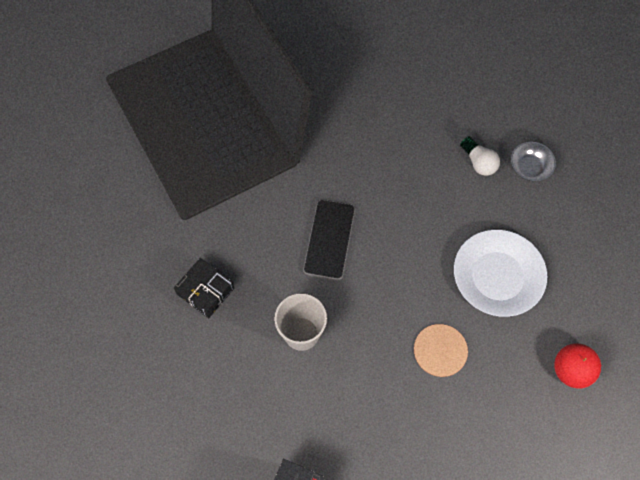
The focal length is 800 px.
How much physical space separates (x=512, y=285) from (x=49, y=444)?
2.577 ft

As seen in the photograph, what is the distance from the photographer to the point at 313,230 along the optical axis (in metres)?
1.374

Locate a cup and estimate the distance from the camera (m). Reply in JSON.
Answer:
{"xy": [300, 321], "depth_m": 1.314}

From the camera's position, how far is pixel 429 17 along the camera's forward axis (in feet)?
5.131

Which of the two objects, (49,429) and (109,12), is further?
(109,12)

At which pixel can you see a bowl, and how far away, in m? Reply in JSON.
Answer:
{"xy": [533, 161], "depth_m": 1.432}

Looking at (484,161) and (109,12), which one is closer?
(484,161)

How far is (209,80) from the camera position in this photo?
1490 millimetres

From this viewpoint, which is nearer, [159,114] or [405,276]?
[405,276]

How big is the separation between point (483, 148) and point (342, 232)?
11.42 inches

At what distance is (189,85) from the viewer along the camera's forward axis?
1.487 metres

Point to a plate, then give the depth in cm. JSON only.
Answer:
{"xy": [500, 273], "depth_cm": 134.7}

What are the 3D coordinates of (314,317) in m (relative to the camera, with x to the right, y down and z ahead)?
(-0.009, 0.125, 1.292)

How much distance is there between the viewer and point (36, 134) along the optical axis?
4.786ft

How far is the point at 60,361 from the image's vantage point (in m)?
1.291

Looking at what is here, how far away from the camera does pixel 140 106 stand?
1.469 meters

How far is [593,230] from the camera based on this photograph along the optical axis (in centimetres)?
138.3

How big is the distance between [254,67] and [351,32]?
24.6 cm

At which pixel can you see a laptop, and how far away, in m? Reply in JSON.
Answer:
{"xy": [217, 109], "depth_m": 1.466}

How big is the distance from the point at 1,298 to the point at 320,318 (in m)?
0.537

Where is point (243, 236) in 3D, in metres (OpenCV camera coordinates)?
(-0.132, -0.006, 1.378)
